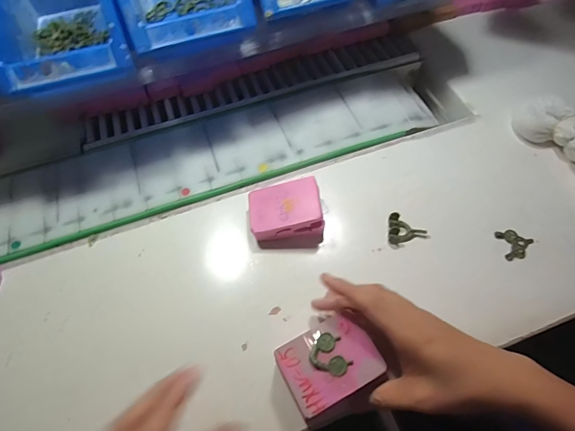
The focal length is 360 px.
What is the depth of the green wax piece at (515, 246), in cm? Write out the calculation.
Opposite edges: (496, 239), (532, 239)
Physical size ≈ 3.8 cm
Size in the image = 532 - 496 = 36 px
Distance from the camera = focal length × physical size / size in the image = 360 × 3.8 / 36 = 38.0 cm
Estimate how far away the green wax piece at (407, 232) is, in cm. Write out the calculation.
Opposite edges: (387, 236), (428, 236)
Physical size ≈ 4.5 cm
Size in the image = 428 - 387 = 41 px
Distance from the camera = focal length × physical size / size in the image = 360 × 4.5 / 41 = 39.5 cm
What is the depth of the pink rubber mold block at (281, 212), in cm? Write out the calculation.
Opposite edges: (248, 212), (323, 213)
Physical size ≈ 8.2 cm
Size in the image = √((323 - 248)² + (213 - 212)²) = 75 px
Distance from the camera = focal length × physical size / size in the image = 360 × 8.2 / 75 = 39.4 cm
